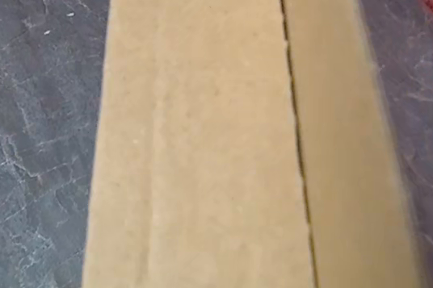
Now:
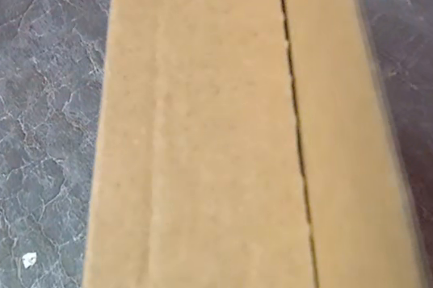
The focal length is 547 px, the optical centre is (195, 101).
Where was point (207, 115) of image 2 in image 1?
moved
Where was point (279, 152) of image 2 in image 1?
moved
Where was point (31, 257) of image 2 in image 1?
out of view
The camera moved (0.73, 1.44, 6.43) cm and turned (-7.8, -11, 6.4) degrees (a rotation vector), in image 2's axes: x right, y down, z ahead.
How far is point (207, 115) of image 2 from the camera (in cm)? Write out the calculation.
Match in image 1: it moved, so can't triangulate
Depth ≈ 9.9 cm
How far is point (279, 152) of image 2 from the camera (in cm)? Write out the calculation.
Match in image 1: it moved, so can't triangulate
Depth ≈ 9.3 cm
